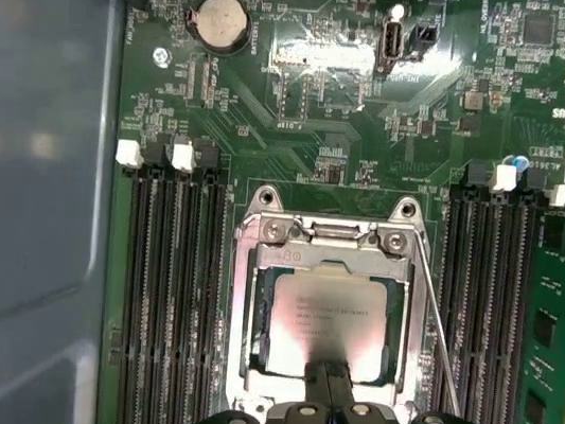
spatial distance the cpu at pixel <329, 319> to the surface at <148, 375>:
7.7 cm
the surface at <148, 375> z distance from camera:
17.2 cm
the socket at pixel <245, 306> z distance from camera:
16.8 cm
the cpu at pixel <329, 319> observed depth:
16.0 cm
